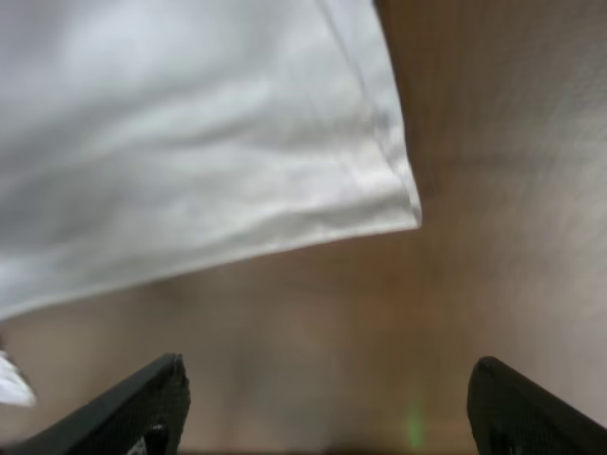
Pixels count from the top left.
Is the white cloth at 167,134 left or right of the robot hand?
My answer: left.
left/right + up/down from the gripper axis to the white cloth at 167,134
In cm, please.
Move the gripper 7.2 cm left and 3.3 cm up.
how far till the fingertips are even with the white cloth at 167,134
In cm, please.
11.1 cm more.
